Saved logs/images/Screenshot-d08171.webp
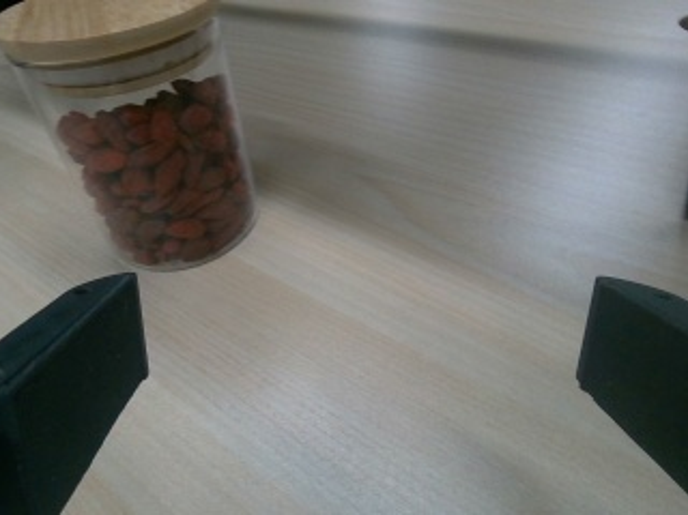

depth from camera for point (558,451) 18.0 centimeters
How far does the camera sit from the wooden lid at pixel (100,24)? 17.5 centimeters
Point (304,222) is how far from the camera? 29.3 centimeters
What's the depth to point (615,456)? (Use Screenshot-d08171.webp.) 17.9 centimeters
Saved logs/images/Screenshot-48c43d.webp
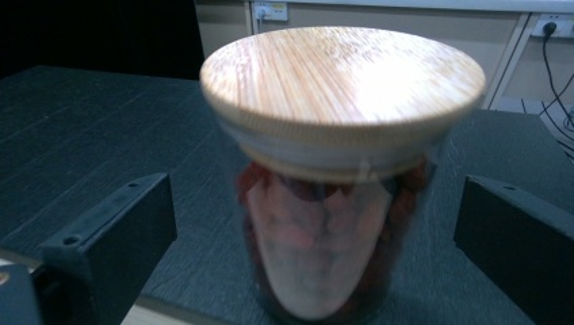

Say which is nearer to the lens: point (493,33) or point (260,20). point (493,33)
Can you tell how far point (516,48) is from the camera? 136.4 centimeters
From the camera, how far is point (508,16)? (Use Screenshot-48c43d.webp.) 130.7 centimeters
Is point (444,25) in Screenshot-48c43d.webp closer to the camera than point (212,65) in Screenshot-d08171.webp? no
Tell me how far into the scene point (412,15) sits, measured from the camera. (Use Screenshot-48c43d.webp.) 143.0 centimeters
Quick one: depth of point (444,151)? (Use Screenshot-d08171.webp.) 34.5 centimeters
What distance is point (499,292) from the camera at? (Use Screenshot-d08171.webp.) 24.4 centimeters
